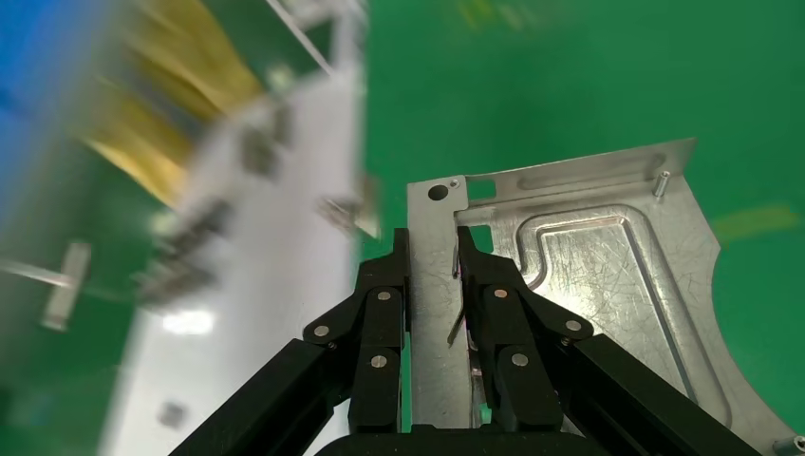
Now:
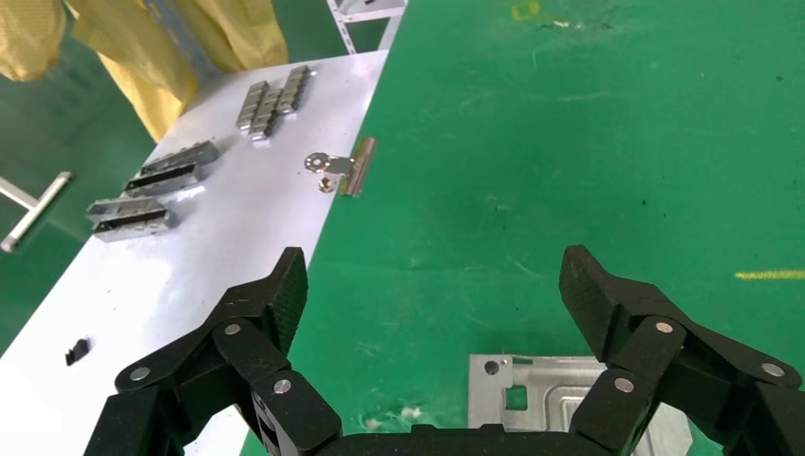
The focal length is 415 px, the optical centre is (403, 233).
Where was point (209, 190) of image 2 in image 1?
[234, 246]
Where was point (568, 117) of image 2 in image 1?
[547, 113]
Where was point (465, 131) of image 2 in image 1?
[457, 149]
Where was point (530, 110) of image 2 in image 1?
[510, 113]
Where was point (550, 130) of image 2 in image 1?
[534, 130]
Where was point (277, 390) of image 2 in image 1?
on the gripper
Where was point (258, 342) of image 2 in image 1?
on the gripper
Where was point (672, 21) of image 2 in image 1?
out of view
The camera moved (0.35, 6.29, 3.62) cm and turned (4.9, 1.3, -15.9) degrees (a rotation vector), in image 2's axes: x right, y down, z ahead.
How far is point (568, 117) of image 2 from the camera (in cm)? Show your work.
Same point in image 1: (547, 113)
Lens distortion: small
With the camera's turn undone = (547, 113) rotated by (-4.9, -1.3, 15.9) degrees = (556, 192)
Disparity in y = 192 - 117 = 75 px
Pixels from centre = 192 - 233 = -41 px
Depth = (focal length * move down - pixels from centre * move ahead) / disparity = (415 * 6.29 - (-41) * 3.62) / 75 = (2610.35 - (-148.42)) / 75 = 2758.77 / 75 = 36.8 cm
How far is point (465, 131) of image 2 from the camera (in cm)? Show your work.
Same point in image 1: (457, 149)
Lens distortion: small
With the camera's turn undone = (457, 149) rotated by (-4.9, -1.3, 15.9) degrees = (463, 202)
Disparity in y = 202 - 131 = 71 px
Pixels from centre = 202 - 233 = -31 px
Depth = (focal length * move down - pixels from centre * move ahead) / disparity = (415 * 6.29 - (-31) * 3.62) / 71 = (2610.35 - (-112.22)) / 71 = 2722.57 / 71 = 38.3 cm
